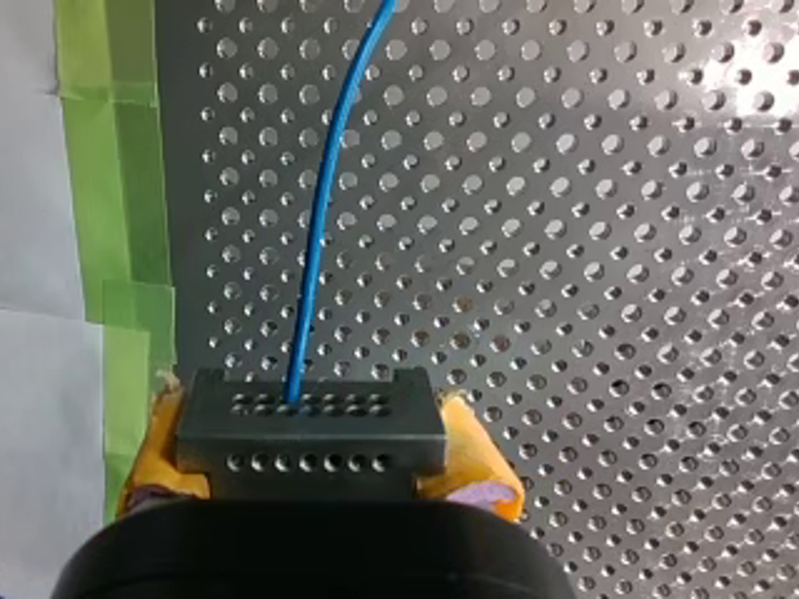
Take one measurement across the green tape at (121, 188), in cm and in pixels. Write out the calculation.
Real span ≈ 4.9 cm
Opposite edges: (80, 261), (167, 254)
Apparent span = √((167 - 80)² + (261 - 254)²) = 87 px
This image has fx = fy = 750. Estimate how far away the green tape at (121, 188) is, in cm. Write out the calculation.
Distance = focal length × real span / apparent span = 750 × 4.9 / 87 = 42.2 cm
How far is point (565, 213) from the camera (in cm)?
35.8
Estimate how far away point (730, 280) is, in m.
0.359
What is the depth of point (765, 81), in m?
0.326
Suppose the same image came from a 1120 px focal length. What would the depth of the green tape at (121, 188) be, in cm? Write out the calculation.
Distance = focal length × real span / apparent span = 1120 × 4.9 / 87 = 63.1 cm
